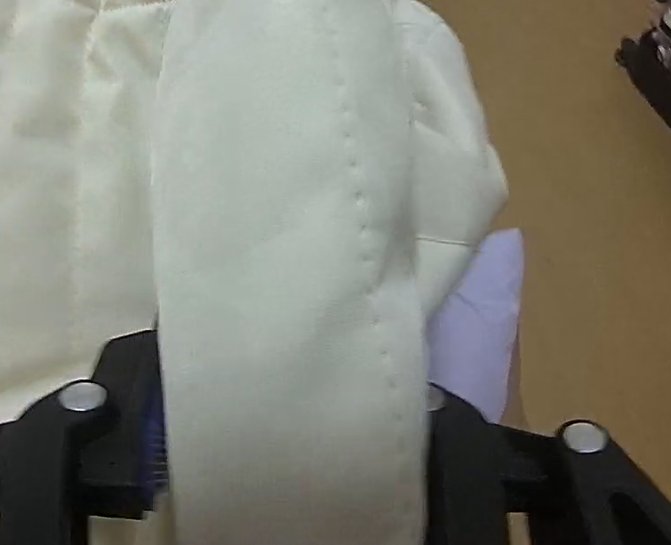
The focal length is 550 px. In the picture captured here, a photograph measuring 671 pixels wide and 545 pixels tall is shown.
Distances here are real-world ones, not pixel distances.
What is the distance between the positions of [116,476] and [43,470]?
0.010 m

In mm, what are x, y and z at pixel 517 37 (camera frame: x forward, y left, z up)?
(1164, -452, 532)

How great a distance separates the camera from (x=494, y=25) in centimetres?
117.8

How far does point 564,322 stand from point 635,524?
0.935 m

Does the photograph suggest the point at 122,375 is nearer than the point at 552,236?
Yes

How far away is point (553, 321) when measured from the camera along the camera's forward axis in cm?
92.0

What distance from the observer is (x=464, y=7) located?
1195 millimetres

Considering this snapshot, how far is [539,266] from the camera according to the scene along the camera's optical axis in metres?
0.957

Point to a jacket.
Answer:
(290, 100)

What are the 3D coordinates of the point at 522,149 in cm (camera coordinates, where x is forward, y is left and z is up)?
(104.6, -38.5, 23.3)

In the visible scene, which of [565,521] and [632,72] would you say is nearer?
[565,521]

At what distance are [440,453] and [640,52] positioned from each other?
1.331 metres

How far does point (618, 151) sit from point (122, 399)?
1197 millimetres

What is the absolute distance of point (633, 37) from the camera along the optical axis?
118.6 cm

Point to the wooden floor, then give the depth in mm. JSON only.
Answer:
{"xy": [565, 136], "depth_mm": 1062}

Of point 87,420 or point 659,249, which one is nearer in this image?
point 87,420

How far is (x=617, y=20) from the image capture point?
3.961 ft

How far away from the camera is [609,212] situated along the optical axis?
3.274ft

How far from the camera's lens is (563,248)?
3.179ft
